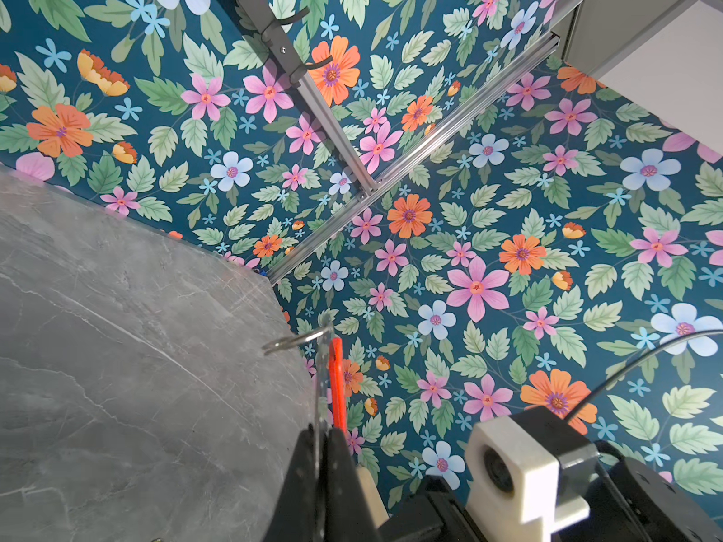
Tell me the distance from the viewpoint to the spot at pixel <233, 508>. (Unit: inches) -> Looks like 15.0 inches.
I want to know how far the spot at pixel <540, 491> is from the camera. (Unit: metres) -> Looks like 0.142 metres.
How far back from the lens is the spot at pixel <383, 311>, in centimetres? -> The camera is 81.3 centimetres from the spot at pixel <383, 311>.
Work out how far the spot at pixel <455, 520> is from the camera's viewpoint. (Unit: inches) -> It's roughly 7.3 inches from the lens.
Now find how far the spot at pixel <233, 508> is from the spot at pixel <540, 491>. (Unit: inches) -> The distance is about 15.8 inches.
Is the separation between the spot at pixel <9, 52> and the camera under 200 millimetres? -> No
